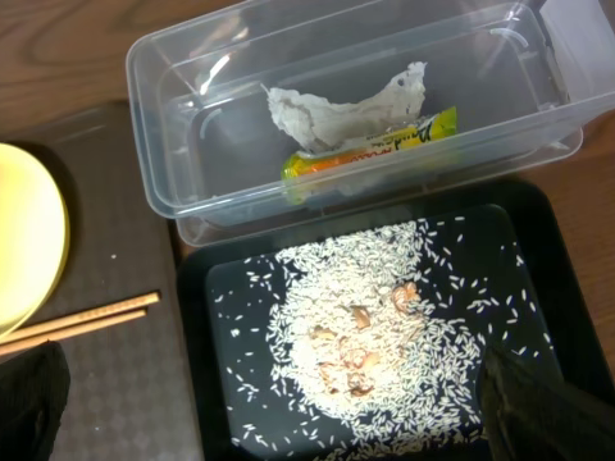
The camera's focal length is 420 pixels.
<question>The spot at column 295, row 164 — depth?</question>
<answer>About 32.3 centimetres</answer>
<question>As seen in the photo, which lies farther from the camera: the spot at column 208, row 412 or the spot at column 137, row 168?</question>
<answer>The spot at column 137, row 168</answer>
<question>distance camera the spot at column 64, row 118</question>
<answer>About 37.6 centimetres</answer>
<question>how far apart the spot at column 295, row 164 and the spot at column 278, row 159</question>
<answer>About 3.7 centimetres</answer>
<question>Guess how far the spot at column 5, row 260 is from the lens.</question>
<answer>About 35.5 centimetres</answer>
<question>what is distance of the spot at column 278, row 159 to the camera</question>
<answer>About 35.6 centimetres</answer>
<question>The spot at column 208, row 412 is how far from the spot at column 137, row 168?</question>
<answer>About 21.8 centimetres</answer>
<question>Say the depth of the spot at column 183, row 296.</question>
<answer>About 32.1 centimetres</answer>
